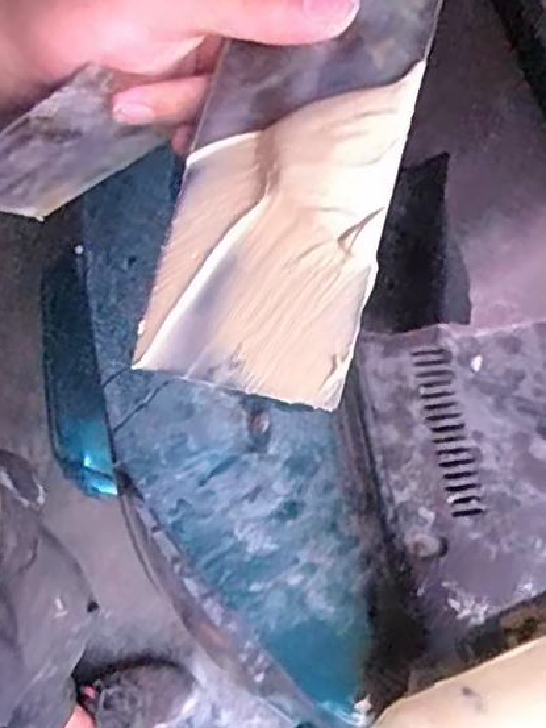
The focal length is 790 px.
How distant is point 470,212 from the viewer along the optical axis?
559 millimetres

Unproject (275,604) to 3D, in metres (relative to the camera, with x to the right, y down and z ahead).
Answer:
(0.002, 0.155, 0.502)

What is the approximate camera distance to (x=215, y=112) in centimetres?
27.6

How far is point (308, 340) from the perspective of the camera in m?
0.236

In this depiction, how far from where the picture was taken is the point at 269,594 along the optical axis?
0.507 metres

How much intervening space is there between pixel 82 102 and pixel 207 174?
0.059 metres

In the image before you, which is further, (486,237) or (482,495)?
(486,237)

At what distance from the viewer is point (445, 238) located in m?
0.558

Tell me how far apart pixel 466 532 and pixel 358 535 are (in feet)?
0.216

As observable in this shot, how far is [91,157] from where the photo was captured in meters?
0.348

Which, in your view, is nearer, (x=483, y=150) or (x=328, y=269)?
(x=328, y=269)

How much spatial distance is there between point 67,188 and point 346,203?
188mm

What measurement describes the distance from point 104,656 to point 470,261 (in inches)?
43.48

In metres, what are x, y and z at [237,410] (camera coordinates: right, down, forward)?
(-0.025, 0.034, 0.573)

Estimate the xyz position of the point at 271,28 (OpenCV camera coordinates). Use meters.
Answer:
(0.000, -0.106, 0.256)

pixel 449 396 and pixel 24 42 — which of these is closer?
pixel 24 42

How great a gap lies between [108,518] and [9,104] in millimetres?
1247

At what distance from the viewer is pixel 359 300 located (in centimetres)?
23.5

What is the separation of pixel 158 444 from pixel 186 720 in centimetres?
90.4

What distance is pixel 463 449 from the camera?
0.505 meters

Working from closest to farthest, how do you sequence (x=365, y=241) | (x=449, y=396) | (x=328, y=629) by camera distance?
1. (x=365, y=241)
2. (x=328, y=629)
3. (x=449, y=396)

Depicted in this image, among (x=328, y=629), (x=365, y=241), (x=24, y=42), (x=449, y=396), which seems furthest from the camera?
(x=449, y=396)

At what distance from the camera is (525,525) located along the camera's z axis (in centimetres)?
47.8
